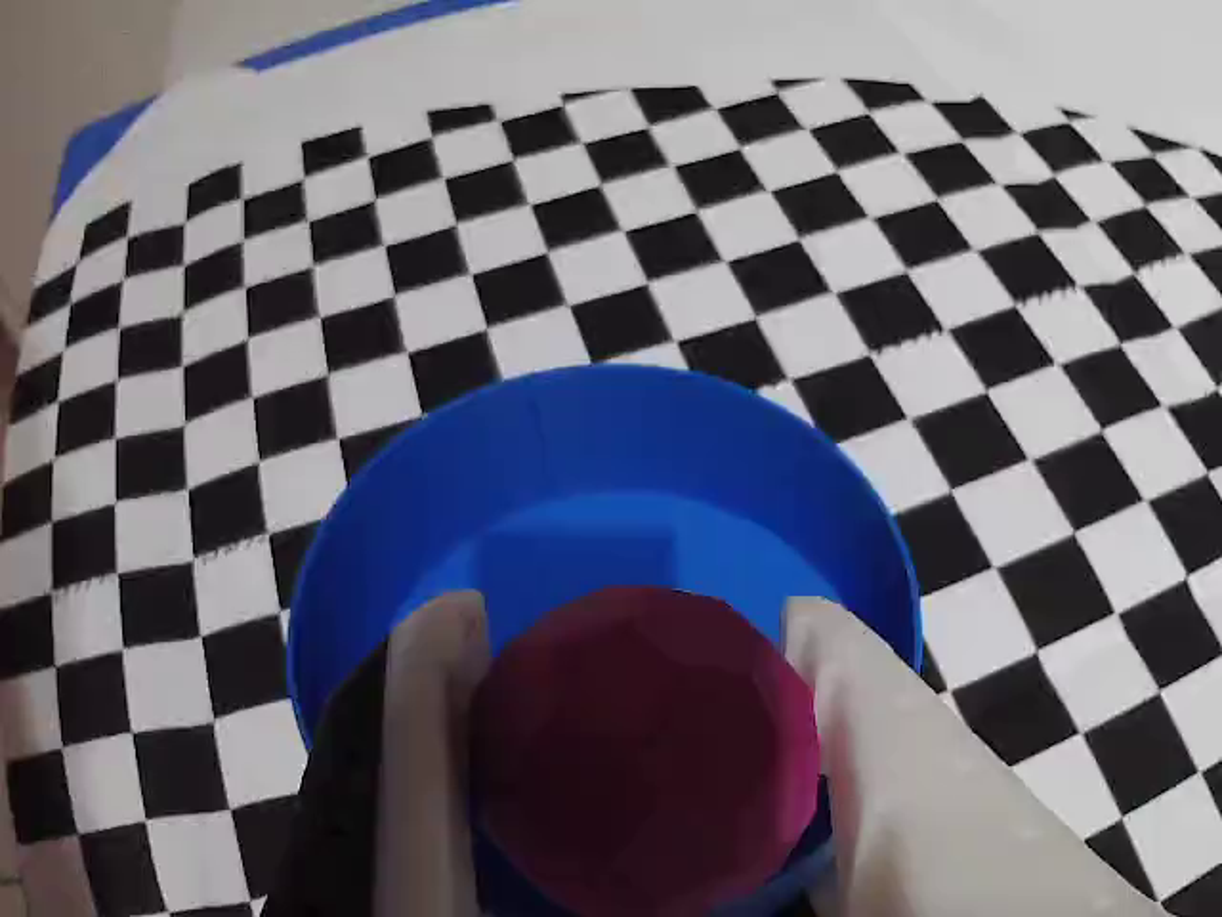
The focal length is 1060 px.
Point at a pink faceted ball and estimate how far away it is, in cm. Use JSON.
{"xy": [646, 746], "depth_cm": 9.2}
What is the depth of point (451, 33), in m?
0.332
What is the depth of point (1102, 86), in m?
0.304
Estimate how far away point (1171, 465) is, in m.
0.218
